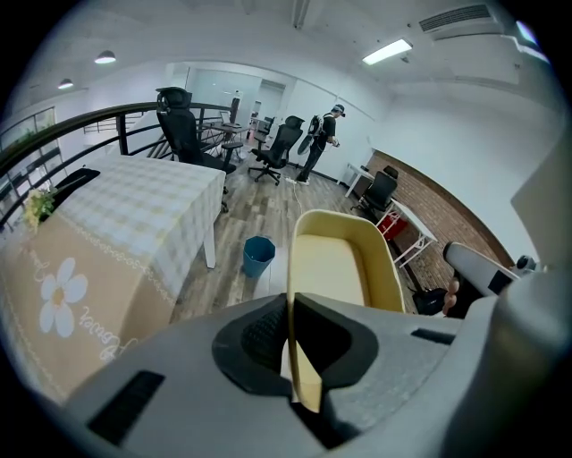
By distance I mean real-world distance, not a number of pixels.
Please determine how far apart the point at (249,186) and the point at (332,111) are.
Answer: Taking depth into account, the point at (249,186) and the point at (332,111) are 2.10 meters apart.
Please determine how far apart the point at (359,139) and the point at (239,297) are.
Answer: Taking depth into account, the point at (359,139) and the point at (239,297) are 4.38 meters apart.
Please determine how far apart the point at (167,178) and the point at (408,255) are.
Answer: Taking depth into account, the point at (167,178) and the point at (408,255) are 3.06 meters apart.
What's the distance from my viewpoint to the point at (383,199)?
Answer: The point at (383,199) sits 2.51 meters from the camera.
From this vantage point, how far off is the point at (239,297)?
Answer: The depth of the point at (239,297) is 0.90 meters.
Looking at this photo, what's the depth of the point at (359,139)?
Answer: The point at (359,139) is at a depth of 3.11 meters.
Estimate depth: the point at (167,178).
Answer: The image puts the point at (167,178) at a depth of 0.40 meters.
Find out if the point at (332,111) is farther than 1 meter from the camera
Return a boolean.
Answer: True
